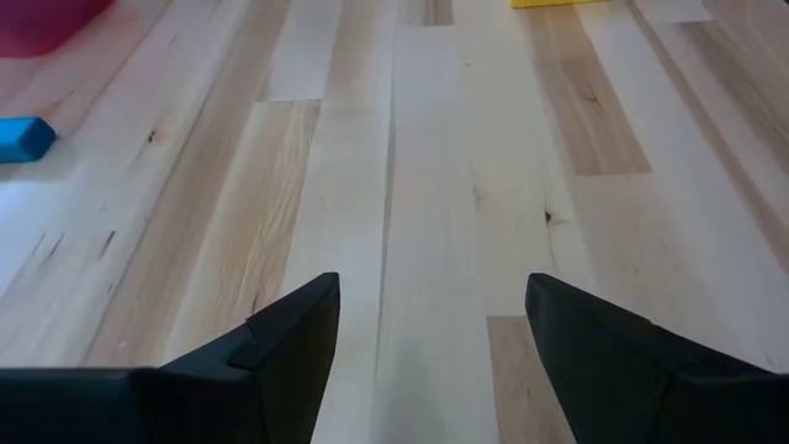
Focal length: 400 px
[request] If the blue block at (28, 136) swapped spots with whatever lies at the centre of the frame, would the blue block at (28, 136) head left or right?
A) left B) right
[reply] B
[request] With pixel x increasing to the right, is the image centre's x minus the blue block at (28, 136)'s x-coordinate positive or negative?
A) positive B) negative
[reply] A
